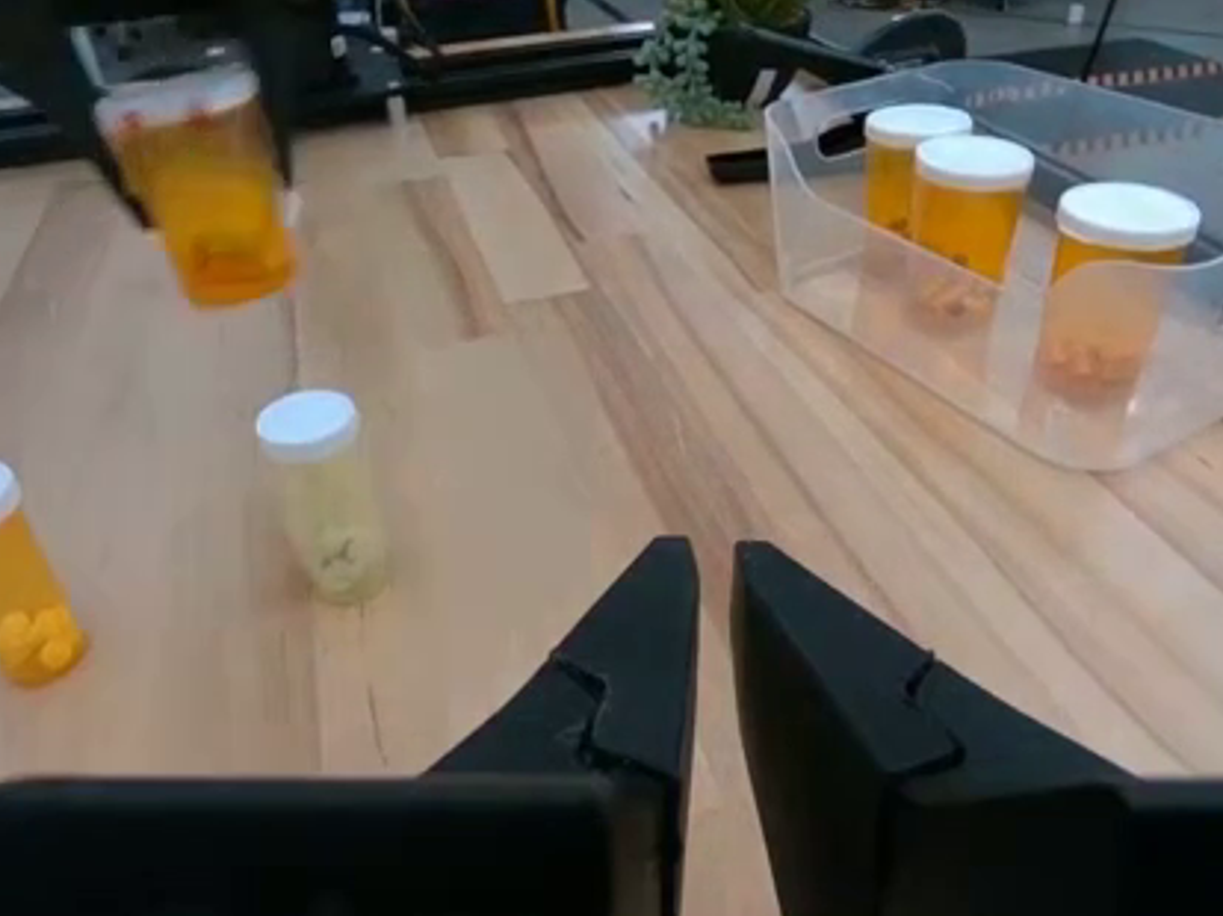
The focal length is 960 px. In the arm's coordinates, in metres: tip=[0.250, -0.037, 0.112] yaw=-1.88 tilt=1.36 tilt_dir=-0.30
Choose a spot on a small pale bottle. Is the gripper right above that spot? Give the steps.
Small pale bottle: at (314, 447)
Spot straight below the gripper: below the picture
Gap right in the picture ≈ -0.100 m
Gap up in the picture ≈ 0.133 m
Picture right, in the arm's axes = (cos(yaw), sin(yaw)) = (cos(-1.88), sin(-1.88)) = (-0.304, -0.953)
Picture up, in the arm's axes = (-sin(yaw), cos(yaw)) = (0.953, -0.304)
Move = gap right × picture right + gap up × picture up = -0.100 × (-0.304, -0.953) + 0.133 × (0.953, -0.304) = (0.157, 0.055) m
Goal = tip + move = (0.250, -0.037) + (0.157, 0.055) = (0.407, 0.018) m
Length of the move = √(0.157² + 0.055²) = 0.166 m
Lined up (within 0.02 m)? 0.166 ≥ 0.02, so no
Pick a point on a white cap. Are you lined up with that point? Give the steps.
White cap: at (1141, 217)
Spot straight below the gripper: below the picture
Gap right in the picture ≈ 0.166 m
Gap up in the picture ≈ 0.233 m
Picture right, in the arm's axes = (cos(yaw), sin(yaw)) = (cos(-1.88), sin(-1.88)) = (-0.304, -0.953)
Picture up, in the arm's axes = (-sin(yaw), cos(yaw)) = (0.953, -0.304)
Move = gap right × picture right + gap up × picture up = 0.166 × (-0.304, -0.953) + 0.233 × (0.953, -0.304) = (0.172, -0.229) m
Goal = tip + move = (0.250, -0.037) + (0.172, -0.229) = (0.422, -0.266) m
Length of the move = √(0.172² + (-0.229)²) = 0.286 m
Lined up (within 0.02 m)? 0.286 ≥ 0.02, so no
